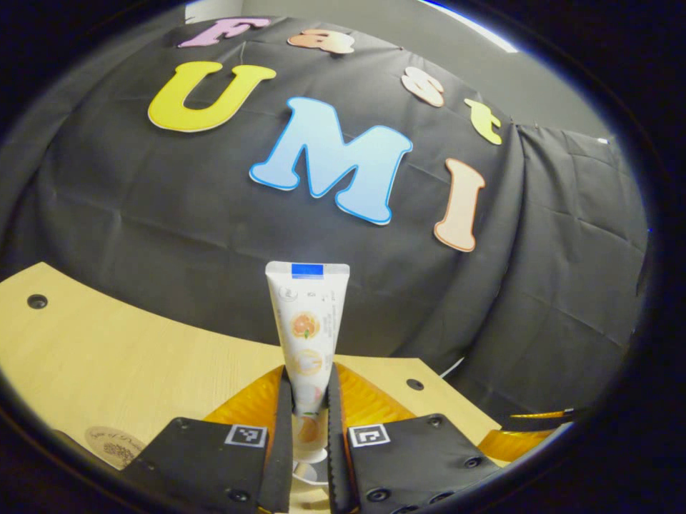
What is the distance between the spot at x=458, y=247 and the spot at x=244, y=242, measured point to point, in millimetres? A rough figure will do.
approx 653 mm
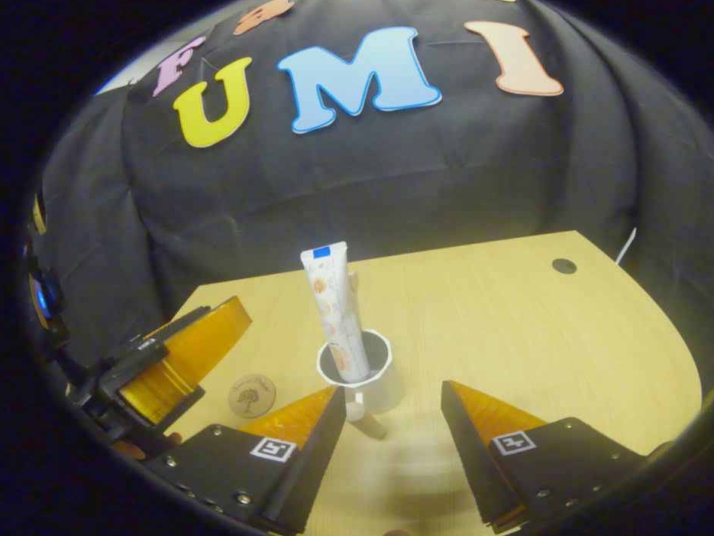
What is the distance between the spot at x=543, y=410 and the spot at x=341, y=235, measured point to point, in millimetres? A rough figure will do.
approx 576 mm
